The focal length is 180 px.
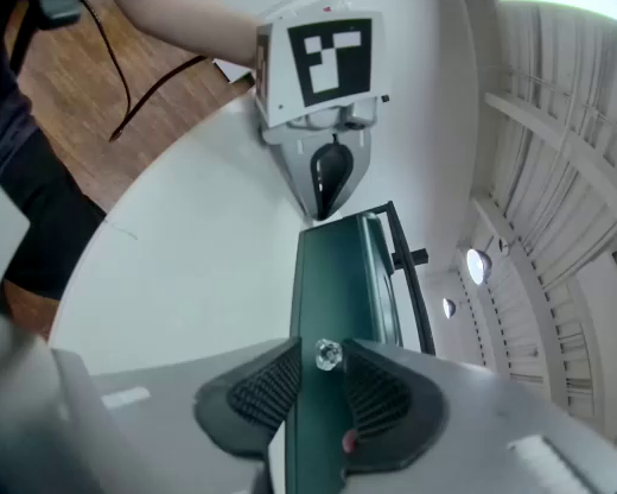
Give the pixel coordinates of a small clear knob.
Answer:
(329, 354)

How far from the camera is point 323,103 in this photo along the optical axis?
10.5 centimetres

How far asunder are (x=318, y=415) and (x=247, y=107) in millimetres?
269

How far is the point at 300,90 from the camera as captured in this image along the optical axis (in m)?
0.094

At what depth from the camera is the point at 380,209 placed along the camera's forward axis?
135.4 cm

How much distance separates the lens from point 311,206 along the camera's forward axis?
200mm

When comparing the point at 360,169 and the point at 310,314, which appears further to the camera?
the point at 360,169

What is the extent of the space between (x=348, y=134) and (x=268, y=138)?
7.4 centimetres

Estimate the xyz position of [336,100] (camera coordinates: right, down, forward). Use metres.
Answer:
(0.017, -0.102, 0.105)

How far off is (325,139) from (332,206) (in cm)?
7.6

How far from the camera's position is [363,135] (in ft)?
0.519

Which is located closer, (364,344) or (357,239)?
(364,344)

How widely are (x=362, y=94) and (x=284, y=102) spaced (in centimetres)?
5.6

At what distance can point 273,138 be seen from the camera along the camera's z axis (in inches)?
5.37

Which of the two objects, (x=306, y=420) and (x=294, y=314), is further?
(x=294, y=314)

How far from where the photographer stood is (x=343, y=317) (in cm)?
11.9

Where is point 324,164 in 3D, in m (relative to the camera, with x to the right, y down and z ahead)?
(0.017, -0.095, 0.196)

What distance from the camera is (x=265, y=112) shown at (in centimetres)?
10.7
